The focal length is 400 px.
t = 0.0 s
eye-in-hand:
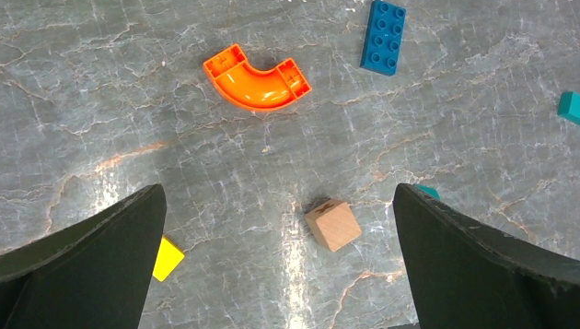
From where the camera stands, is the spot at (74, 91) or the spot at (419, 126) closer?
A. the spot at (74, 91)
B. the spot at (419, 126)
A
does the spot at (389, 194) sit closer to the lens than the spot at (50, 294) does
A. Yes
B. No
B
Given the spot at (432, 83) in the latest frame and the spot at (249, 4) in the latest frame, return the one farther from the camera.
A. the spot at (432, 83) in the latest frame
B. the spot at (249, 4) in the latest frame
A
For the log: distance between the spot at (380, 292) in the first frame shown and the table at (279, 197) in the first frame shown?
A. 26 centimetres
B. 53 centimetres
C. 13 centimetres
C
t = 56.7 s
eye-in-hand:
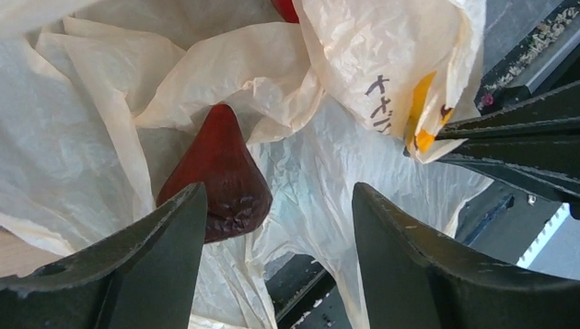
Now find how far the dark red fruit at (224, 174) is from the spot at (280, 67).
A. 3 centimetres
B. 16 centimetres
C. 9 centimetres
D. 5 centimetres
D
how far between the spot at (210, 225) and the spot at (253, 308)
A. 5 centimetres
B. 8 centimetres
B
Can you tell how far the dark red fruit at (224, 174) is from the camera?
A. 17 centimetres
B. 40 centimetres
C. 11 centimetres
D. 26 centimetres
A
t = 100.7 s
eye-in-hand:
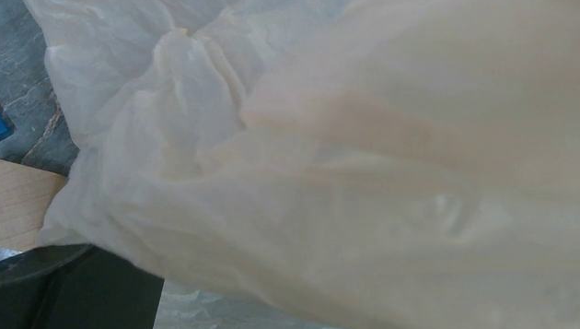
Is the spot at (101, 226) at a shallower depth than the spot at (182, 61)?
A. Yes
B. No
A
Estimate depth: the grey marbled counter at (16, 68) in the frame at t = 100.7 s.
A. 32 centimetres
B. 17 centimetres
B
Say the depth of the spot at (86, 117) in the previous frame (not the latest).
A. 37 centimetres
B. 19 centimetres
B
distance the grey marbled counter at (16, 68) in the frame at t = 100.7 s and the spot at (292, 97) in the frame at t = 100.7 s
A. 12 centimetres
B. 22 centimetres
A
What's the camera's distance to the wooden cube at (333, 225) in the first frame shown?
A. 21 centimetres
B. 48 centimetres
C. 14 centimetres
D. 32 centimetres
D
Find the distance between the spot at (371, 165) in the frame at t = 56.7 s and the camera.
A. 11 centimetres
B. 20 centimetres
B
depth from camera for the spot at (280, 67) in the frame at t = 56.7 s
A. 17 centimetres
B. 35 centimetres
A
